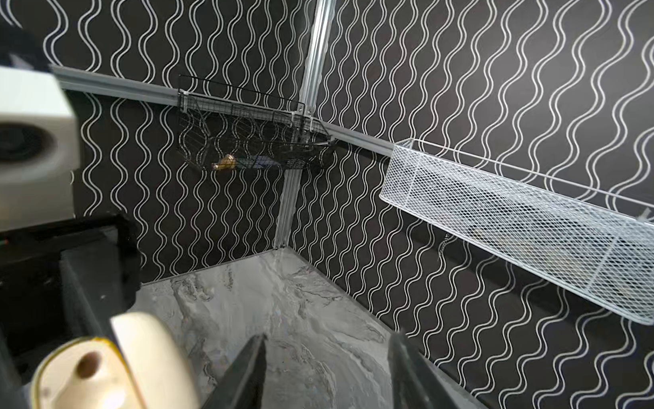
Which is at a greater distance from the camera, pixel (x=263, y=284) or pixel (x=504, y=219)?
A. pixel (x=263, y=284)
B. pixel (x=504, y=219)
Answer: A
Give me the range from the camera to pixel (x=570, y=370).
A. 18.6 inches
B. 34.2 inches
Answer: A
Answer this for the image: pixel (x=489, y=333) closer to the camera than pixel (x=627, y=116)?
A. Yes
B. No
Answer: B
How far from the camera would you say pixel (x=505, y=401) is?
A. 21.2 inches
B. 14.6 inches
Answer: A
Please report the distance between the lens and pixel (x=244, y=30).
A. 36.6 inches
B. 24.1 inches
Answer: B
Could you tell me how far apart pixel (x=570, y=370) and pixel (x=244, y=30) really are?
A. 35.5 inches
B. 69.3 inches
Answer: A
